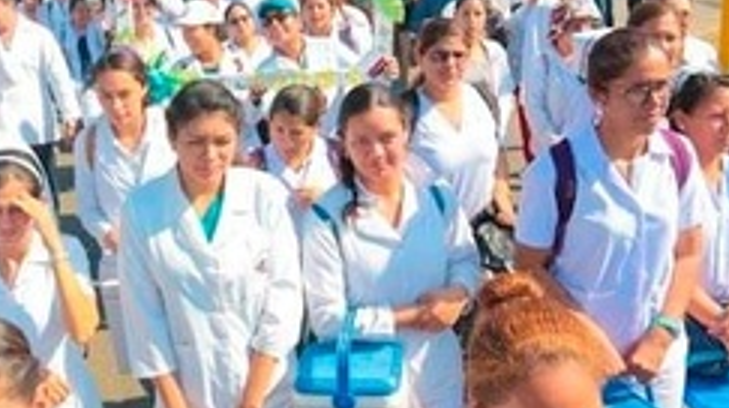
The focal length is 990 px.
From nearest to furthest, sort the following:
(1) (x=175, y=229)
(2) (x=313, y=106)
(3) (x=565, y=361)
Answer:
(3) (x=565, y=361) → (1) (x=175, y=229) → (2) (x=313, y=106)

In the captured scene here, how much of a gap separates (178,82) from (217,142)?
11.0ft

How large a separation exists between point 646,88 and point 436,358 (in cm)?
107

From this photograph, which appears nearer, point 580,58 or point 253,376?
point 253,376

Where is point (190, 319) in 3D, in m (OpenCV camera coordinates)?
(-0.53, 0.35, 2.97)

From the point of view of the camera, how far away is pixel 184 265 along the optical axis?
2.95 metres

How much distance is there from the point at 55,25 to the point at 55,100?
4791 millimetres

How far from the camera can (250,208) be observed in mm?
3041

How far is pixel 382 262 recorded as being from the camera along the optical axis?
3.23 metres

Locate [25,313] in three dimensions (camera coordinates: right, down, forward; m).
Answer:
(-1.07, 0.35, 3.01)

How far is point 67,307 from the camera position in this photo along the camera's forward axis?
10.0ft

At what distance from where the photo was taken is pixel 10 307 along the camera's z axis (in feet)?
9.83

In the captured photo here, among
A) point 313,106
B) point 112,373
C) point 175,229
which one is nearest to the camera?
point 175,229

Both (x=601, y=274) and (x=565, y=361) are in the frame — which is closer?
(x=565, y=361)

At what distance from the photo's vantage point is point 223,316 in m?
3.00

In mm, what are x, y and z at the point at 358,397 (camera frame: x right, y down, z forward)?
(-27, 552, 2875)

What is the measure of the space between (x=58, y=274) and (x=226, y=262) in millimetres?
565

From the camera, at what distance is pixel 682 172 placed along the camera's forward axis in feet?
11.0

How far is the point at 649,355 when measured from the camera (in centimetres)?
321

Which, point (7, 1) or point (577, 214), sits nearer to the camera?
point (577, 214)

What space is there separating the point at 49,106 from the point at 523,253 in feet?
13.8

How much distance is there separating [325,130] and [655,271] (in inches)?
108

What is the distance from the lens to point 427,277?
3.30 metres
